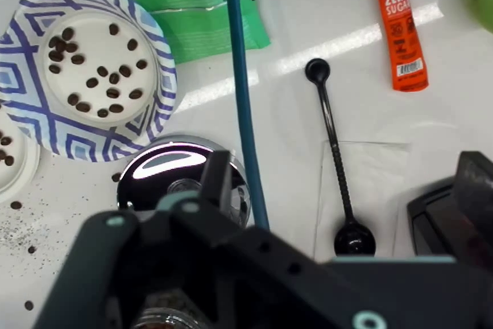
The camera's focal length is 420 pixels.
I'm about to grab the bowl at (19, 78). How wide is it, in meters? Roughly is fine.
~0.14 meters
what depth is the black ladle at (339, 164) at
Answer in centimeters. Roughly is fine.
~39 centimeters
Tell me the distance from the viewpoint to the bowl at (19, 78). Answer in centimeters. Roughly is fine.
~35 centimeters
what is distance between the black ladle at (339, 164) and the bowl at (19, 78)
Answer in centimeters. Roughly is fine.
~29 centimeters
